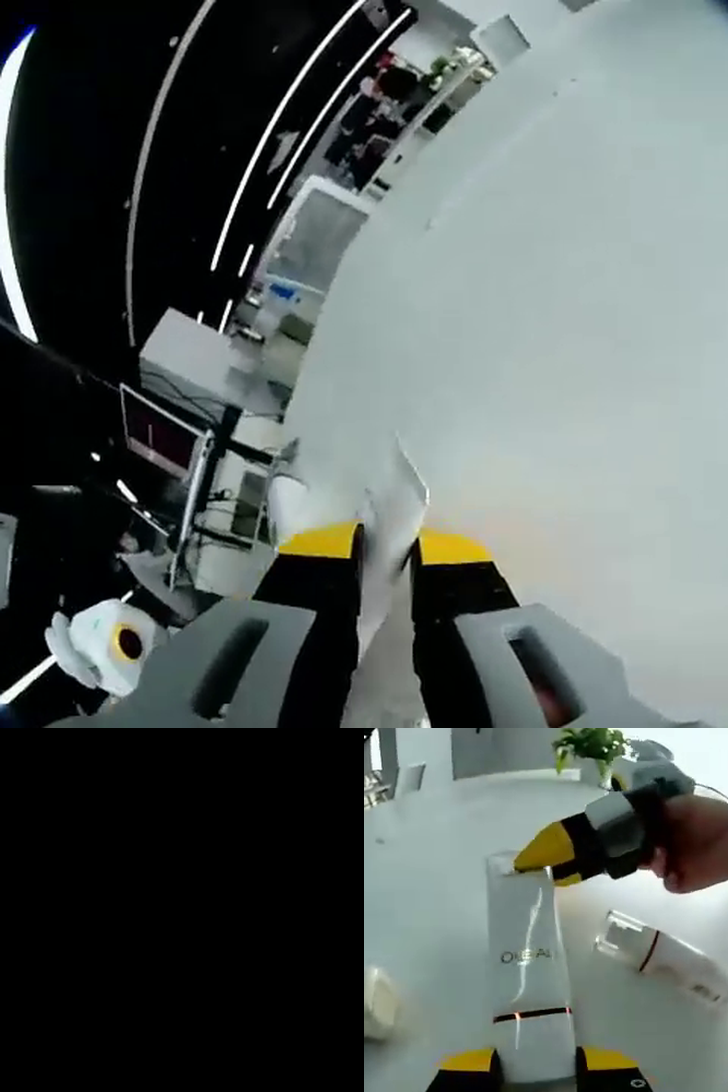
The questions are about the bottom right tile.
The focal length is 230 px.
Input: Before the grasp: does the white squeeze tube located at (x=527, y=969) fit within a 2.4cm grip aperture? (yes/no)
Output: no
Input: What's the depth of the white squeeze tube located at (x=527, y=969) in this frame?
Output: 0.123m
